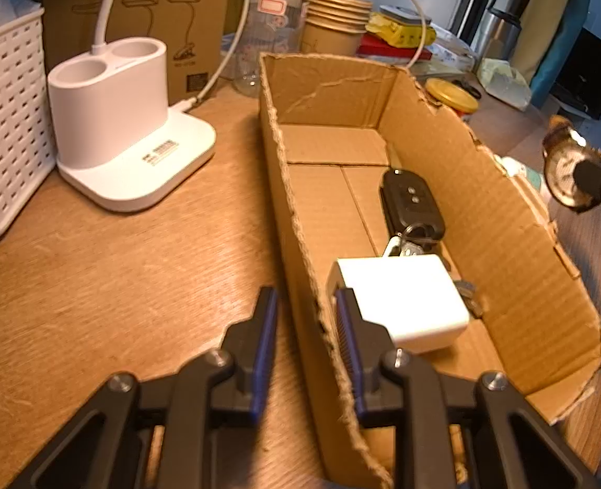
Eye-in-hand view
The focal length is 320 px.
whats closer to the camera the cardboard box @ (515, 247) or the spot at pixel (438, 389)
Answer in a sentence.
The nearer to the camera, of the cardboard box @ (515, 247) and the spot at pixel (438, 389), is the spot at pixel (438, 389).
What is the distance between the camera and the spot at pixel (122, 318) (inches)? Answer in a sentence.
The depth of the spot at pixel (122, 318) is 5.2 in.
Range to the spot at pixel (462, 249) (inches)? Answer in a sentence.
The range from the camera to the spot at pixel (462, 249) is 7.3 in.
